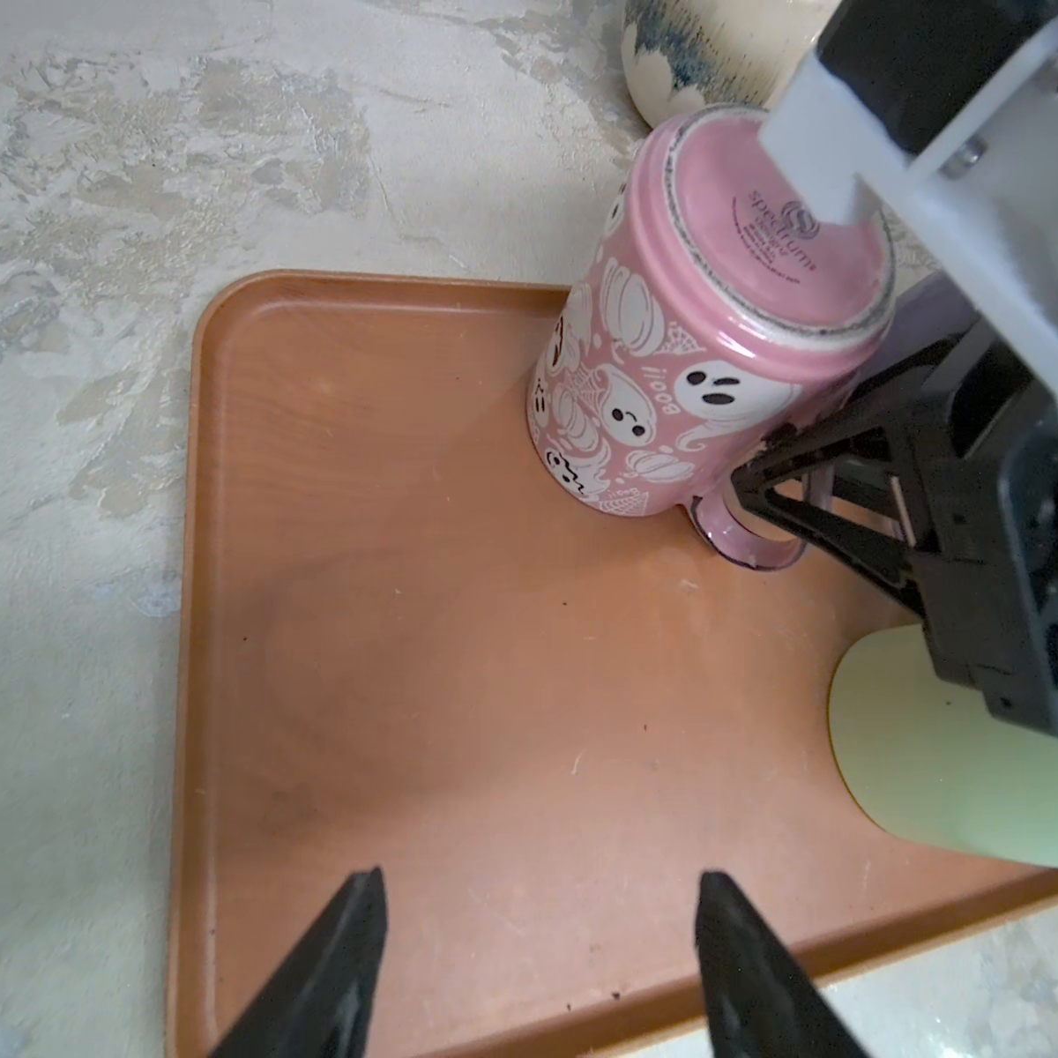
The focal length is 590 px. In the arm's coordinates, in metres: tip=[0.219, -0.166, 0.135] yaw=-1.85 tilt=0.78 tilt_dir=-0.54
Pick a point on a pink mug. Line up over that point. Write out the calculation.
Pink mug: at (643, 394)
Spot straight below the gripper: (445, 767)
Gap right in the image ≈ 0.047 m
Gap up in the image ≈ 0.105 m
Image right, in the arm's axes = (cos(yaw), sin(yaw)) = (cos(-1.85), sin(-1.85)) = (-0.276, -0.961)
Image up, in the arm's axes = (-sin(yaw), cos(yaw)) = (0.961, -0.276)
Move = gap right * image right + gap up * image up = 0.047 * (-0.276, -0.961) + 0.105 * (0.961, -0.276) = (0.088, -0.074) m
Goal = tip + move = (0.219, -0.166) + (0.088, -0.074) = (0.307, -0.240) m
Distance to move = sqrt(0.088^2 + (-0.074)^2) = 0.115 m
Lined up before moving (within 0.02 m)? 0.115 >= 0.02, so no
